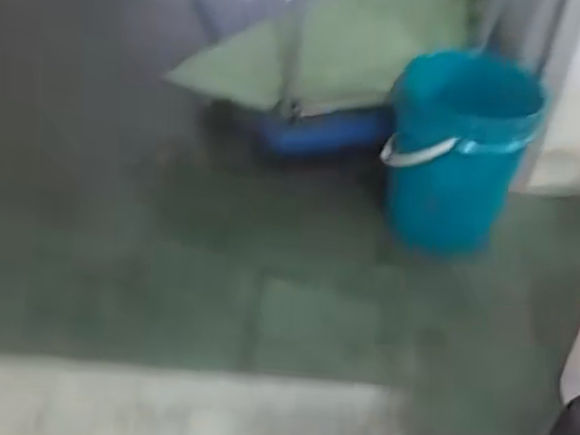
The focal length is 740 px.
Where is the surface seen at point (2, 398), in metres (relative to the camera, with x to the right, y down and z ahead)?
(-0.506, 0.320, 1.295)

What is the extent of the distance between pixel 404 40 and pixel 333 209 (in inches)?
16.11

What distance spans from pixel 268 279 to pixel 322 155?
0.331m

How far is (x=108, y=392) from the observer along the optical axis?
1.330 metres

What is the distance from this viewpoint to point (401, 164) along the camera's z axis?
1.514 m

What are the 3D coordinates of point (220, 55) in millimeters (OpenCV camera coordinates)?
(-156, -362, 1644)

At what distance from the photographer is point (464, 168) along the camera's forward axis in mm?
1473

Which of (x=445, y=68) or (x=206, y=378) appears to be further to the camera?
(x=445, y=68)

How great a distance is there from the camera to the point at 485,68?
166.9 centimetres

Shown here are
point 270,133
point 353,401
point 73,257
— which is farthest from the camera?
point 270,133

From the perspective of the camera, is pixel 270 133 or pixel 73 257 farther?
pixel 270 133

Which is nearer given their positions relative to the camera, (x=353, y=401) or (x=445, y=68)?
(x=353, y=401)

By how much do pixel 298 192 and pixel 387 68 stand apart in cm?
34.7

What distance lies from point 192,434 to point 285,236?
0.544m

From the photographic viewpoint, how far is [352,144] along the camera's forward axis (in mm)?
1711

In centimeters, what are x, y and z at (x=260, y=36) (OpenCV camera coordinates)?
(-6.6, -40.0, 162.0)

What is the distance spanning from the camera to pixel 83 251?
1.538 m

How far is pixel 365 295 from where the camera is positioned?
1588 millimetres

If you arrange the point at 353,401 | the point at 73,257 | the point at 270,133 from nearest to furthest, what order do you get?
1. the point at 353,401
2. the point at 73,257
3. the point at 270,133

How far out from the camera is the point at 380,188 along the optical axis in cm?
167.9

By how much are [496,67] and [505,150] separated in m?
0.315

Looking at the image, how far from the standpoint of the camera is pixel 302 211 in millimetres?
1678

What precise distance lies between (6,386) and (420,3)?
1.161 metres
